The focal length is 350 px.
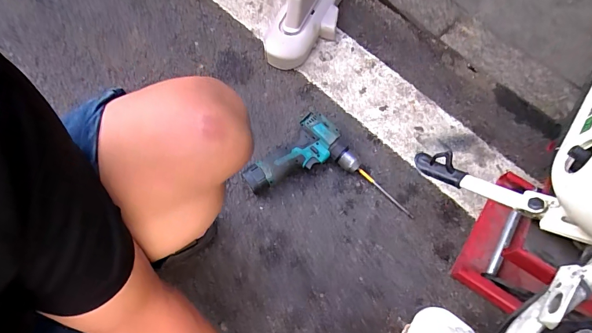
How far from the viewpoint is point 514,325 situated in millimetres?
348

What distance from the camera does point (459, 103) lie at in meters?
0.776

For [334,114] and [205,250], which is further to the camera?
[334,114]

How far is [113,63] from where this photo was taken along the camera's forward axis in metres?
0.764

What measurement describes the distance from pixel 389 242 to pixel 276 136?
30.6 centimetres

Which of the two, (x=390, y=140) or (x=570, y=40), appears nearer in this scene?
(x=390, y=140)

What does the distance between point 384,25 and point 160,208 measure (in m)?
0.753

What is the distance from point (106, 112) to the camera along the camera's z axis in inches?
12.05

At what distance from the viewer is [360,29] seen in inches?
31.26

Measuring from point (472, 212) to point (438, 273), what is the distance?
0.456 ft

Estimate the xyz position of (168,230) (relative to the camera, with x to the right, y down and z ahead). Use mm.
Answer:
(-116, 58, 318)

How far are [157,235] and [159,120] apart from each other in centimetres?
10.5

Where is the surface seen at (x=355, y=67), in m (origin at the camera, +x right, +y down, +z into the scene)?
(0.134, -0.222, 0.784)

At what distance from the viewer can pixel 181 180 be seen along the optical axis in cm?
29.6

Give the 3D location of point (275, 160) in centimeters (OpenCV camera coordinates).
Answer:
(-3.8, -1.0, 65.2)

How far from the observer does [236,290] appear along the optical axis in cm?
62.1

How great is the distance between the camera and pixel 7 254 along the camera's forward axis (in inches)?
7.34

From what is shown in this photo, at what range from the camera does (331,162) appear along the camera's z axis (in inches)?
27.57

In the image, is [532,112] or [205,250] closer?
[205,250]

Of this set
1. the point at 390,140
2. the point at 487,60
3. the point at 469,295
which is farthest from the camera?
the point at 487,60

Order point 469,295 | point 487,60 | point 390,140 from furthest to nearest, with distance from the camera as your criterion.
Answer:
point 487,60 → point 390,140 → point 469,295

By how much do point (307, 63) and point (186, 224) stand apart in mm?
552

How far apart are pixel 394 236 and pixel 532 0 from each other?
0.690m
